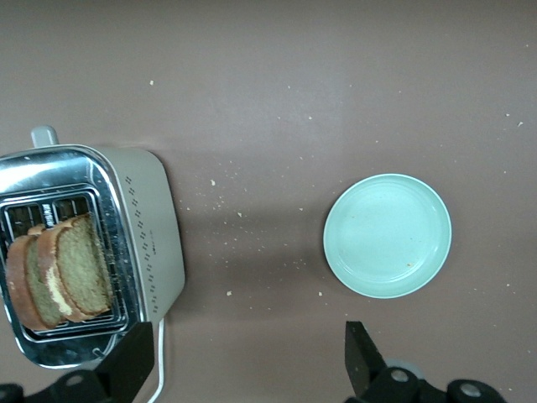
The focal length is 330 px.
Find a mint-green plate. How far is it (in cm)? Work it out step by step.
Position in the image: (388, 236)
Edges: (323, 236), (451, 236)
Apparent size = 451 − 323 = 128 px
True size ≈ 20.1 cm
Depth = focal length × true size / apparent size = 330 × 20.1 / 128 = 51.8 cm
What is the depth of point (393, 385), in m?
0.099
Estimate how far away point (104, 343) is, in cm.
36.1
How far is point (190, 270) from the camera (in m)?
0.537
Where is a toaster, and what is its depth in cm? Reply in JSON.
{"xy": [143, 227], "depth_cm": 38.2}
